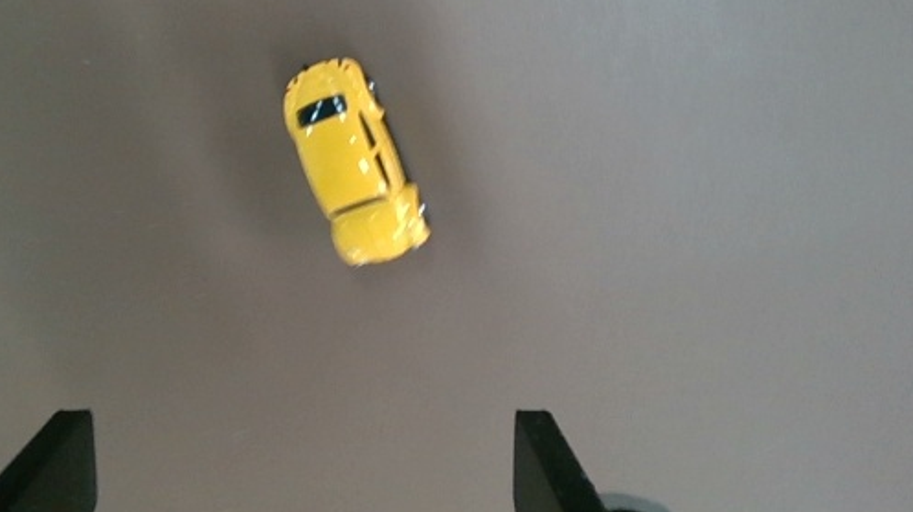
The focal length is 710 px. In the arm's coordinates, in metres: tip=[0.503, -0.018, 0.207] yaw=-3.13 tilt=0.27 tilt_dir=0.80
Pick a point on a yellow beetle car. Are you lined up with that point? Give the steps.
Yellow beetle car: at (364, 191)
Where the gripper would land: (410, 161)
Gap right in the image ≈ -0.018 m
Gap up in the image ≈ -0.005 m
Image right, in the arm's axes = (cos(yaw), sin(yaw)) = (cos(-3.13), sin(-3.13)) = (-1.000, -0.012)
Image up, in the arm's axes = (-sin(yaw), cos(yaw)) = (0.012, -1.000)
Move = gap right × image right + gap up × image up = -0.018 × (-1.000, -0.012) + (-0.005) × (0.012, -1.000) = (0.018, 0.005) m
New position = tip + move = (0.503, -0.018) + (0.018, 0.005) = (0.521, -0.013) m
Length of the move = √(0.018² + 0.005²) = 0.019 m
Lined up (within 0.02 m)? 0.019 < 0.02, so yes
